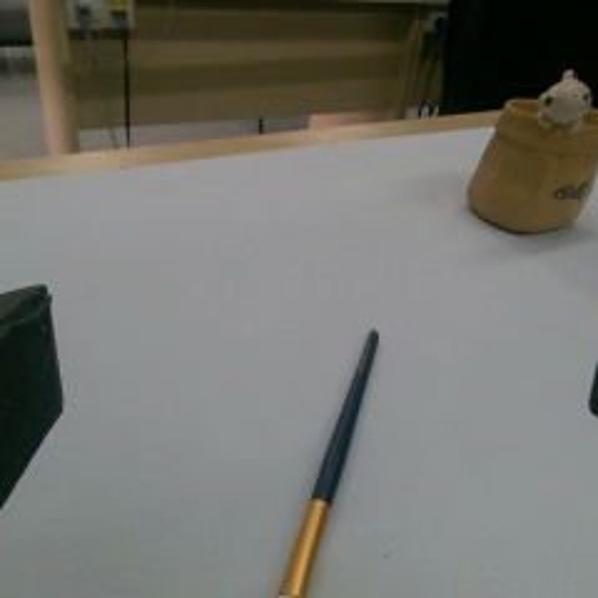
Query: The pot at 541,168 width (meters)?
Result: Around 0.074 meters, I'd say.
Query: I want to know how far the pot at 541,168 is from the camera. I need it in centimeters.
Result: The camera is 35.6 centimeters from the pot at 541,168.
